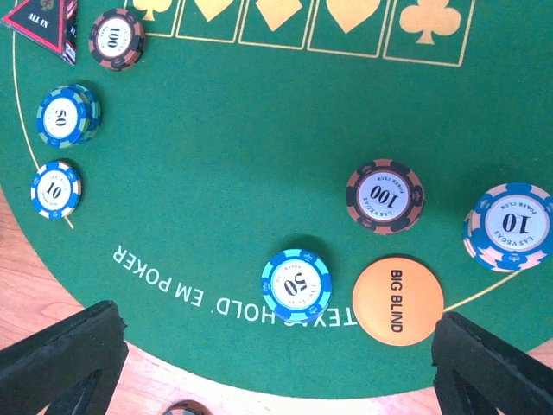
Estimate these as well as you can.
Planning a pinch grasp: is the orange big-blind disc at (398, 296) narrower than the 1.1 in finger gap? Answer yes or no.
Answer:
no
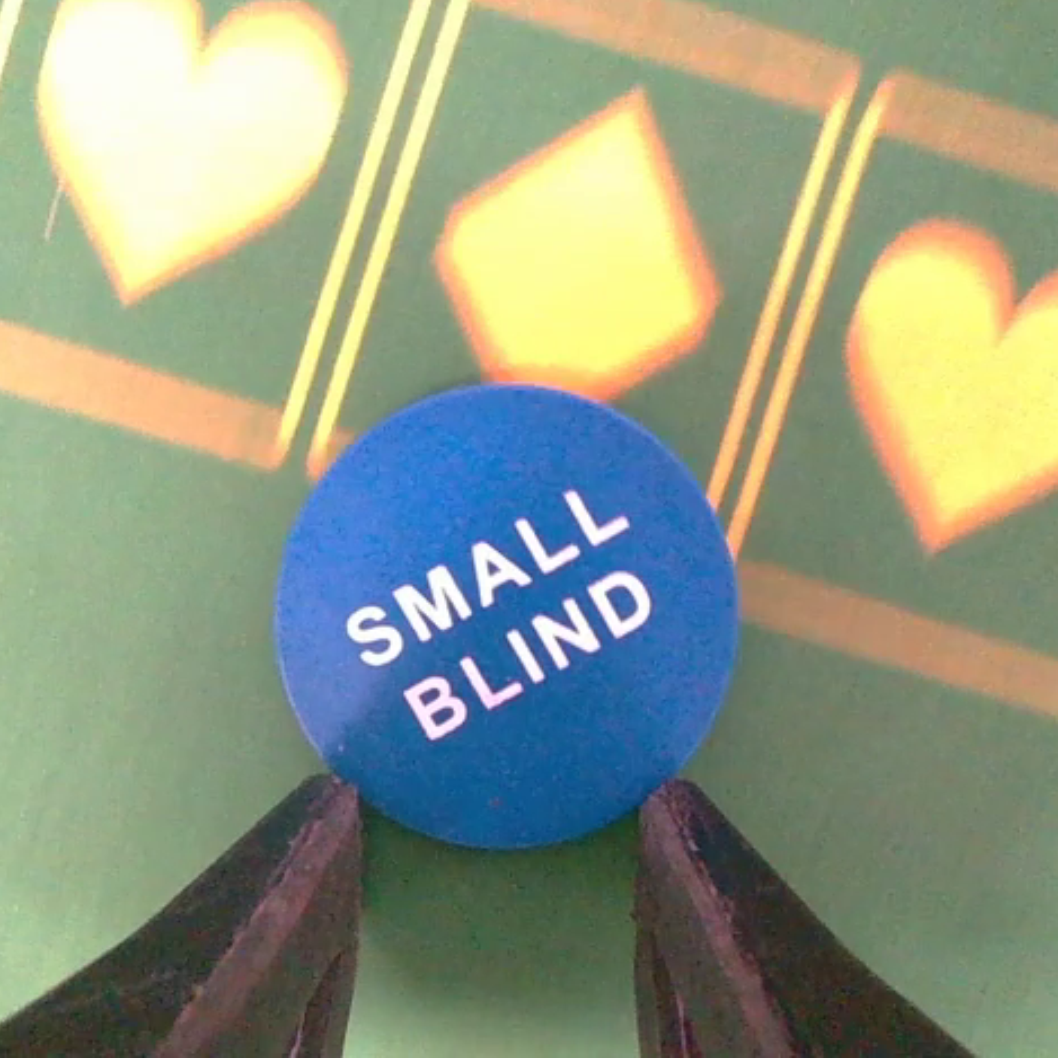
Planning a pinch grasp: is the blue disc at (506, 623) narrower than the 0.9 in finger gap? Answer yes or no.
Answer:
no
